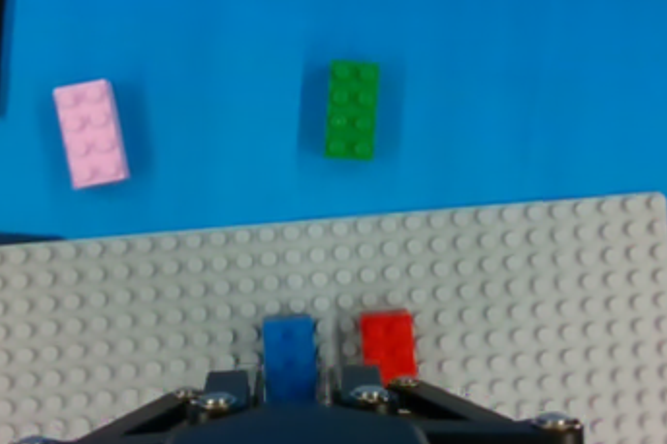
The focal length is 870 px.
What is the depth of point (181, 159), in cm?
28.4
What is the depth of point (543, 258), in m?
0.284
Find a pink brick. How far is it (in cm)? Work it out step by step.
Location: (90, 134)
Edges: (81, 84), (102, 184)
Size in the image = √((102 - 81)² + (184 - 84)²) = 102 px
Physical size ≈ 3.2 cm
Depth = focal length × physical size / size in the image = 870 × 3.2 / 102 = 27.3 cm
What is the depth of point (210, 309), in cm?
28.3
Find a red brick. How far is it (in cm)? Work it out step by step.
Location: (386, 344)
Edges: (363, 348), (413, 343)
Size in the image = √((413 - 363)² + (348 - 343)²) = 50 px
Physical size ≈ 1.6 cm
Depth = focal length × physical size / size in the image = 870 × 1.6 / 50 = 27.8 cm
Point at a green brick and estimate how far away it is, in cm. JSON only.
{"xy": [351, 109], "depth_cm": 27.7}
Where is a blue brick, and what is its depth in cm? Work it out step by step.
Location: (293, 346)
Edges: (262, 361), (316, 358)
Size in the image = √((316 - 262)² + (361 - 358)²) = 54 px
Physical size ≈ 1.7 cm
Depth = focal length × physical size / size in the image = 870 × 1.7 / 54 = 27.4 cm
